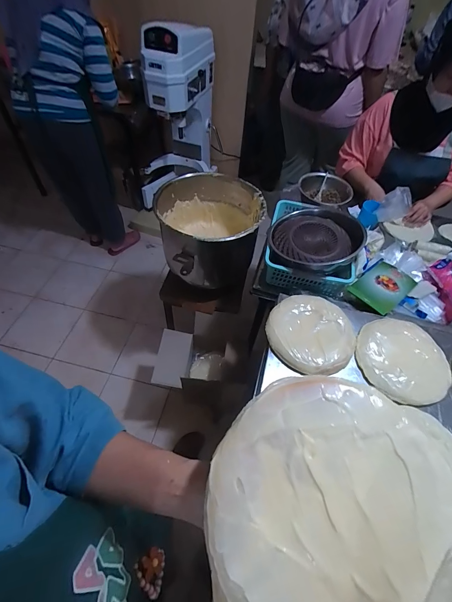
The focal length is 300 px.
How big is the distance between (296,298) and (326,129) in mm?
1153

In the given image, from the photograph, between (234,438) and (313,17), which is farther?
(313,17)

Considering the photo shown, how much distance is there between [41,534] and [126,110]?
1.68 metres

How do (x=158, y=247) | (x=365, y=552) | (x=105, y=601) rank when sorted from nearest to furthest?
(x=365, y=552) → (x=105, y=601) → (x=158, y=247)

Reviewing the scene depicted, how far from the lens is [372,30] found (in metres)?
1.08

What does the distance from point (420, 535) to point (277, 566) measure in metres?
0.11

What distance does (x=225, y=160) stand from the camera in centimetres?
201.9

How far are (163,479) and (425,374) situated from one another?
59.3cm

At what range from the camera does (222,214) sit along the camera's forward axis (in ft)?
3.77

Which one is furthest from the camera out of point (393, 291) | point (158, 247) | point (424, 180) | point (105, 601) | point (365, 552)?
point (158, 247)

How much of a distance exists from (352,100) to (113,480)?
1635 mm

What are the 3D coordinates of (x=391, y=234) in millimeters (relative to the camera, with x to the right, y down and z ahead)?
(583, -235, 1038)

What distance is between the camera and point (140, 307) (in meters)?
1.56

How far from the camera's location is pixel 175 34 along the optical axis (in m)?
1.03

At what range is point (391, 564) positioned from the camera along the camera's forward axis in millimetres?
210

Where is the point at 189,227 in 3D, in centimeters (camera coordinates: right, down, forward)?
(-14.7, -30.0, 119.5)

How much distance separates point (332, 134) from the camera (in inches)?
58.15

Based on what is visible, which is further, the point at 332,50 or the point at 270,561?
the point at 332,50

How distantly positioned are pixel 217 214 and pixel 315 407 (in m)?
1.00

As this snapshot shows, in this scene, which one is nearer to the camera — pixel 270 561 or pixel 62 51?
pixel 270 561

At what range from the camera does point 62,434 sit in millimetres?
320

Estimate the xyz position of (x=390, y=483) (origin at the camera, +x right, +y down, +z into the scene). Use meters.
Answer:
(0.128, 0.141, 0.229)

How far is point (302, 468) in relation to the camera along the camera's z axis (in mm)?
236
